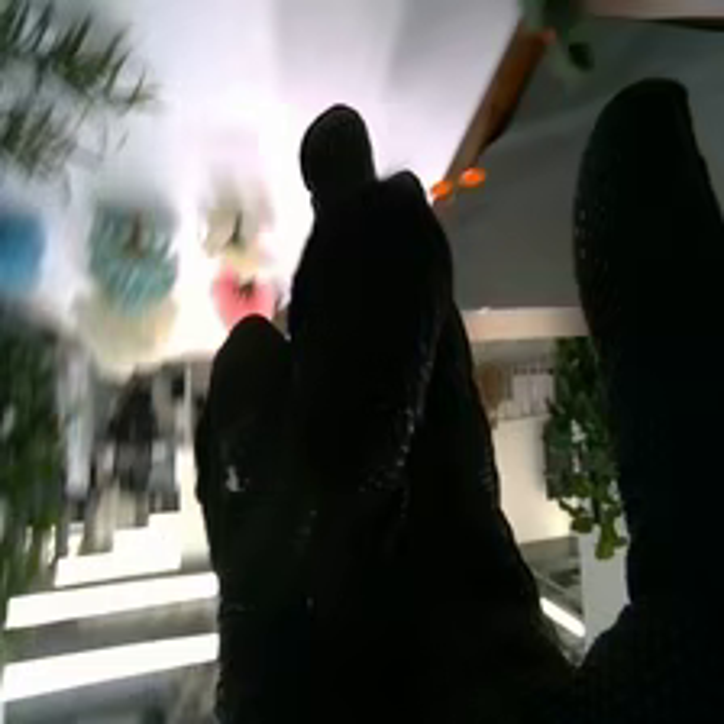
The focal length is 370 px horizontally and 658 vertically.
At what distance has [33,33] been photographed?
120 millimetres

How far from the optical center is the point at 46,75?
0.128 metres

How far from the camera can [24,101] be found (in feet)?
0.438

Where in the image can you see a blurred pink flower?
(244, 295)

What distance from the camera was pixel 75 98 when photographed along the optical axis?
0.136 meters
